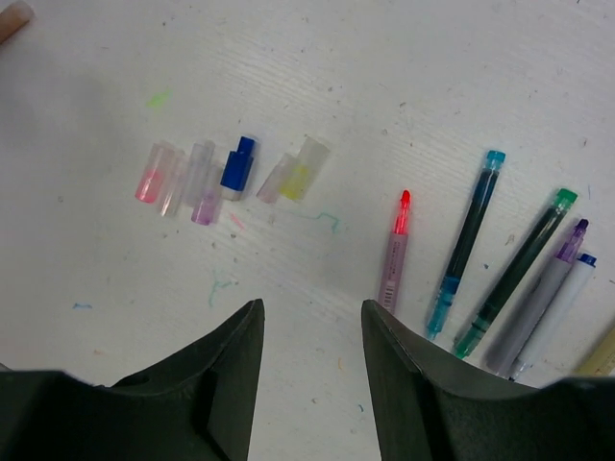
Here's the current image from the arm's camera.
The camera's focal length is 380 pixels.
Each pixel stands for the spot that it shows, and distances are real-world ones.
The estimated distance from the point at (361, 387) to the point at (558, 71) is 9 in.
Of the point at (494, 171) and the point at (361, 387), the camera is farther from the point at (361, 387).
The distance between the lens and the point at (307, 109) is 9 in.
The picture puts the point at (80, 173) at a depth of 10 in.
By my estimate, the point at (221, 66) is 9 in from the camera.
